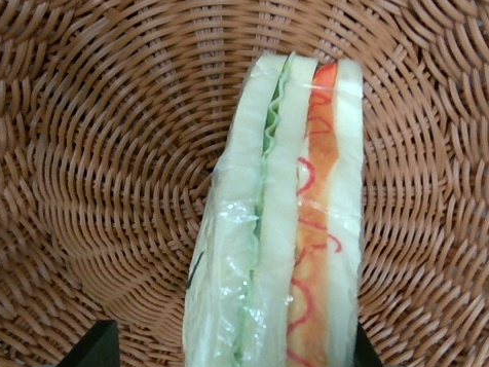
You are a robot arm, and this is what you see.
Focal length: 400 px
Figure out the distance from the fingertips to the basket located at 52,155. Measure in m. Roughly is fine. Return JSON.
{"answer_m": 0.13}

